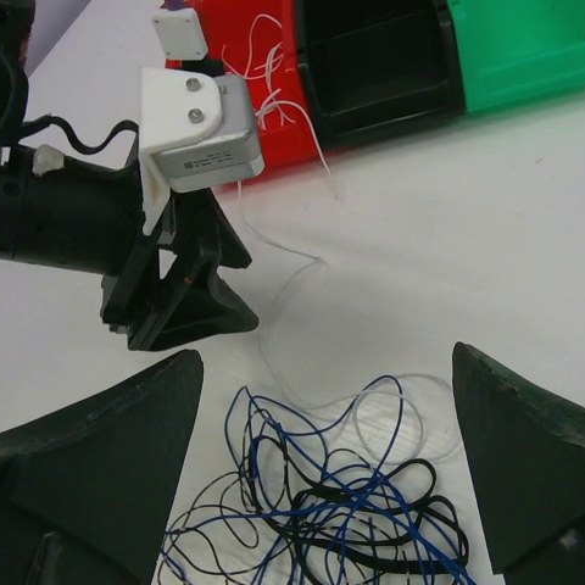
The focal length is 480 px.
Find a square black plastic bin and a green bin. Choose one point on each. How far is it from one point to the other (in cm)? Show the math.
Square black plastic bin: at (379, 60), depth ≈ 45.9 cm
Green bin: at (519, 37), depth ≈ 42.2 cm
Gap across the image ≈ 12.2 cm
Depth gap = 45.9 - 42.2 = 3.7 cm
Total distance = sqrt(gap across the image^2 + depth gap^2) = sqrt(12.2^2 + 3.7^2) = 12.7 cm
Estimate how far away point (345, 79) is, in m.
0.459
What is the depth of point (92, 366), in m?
0.399
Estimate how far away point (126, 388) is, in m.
0.107
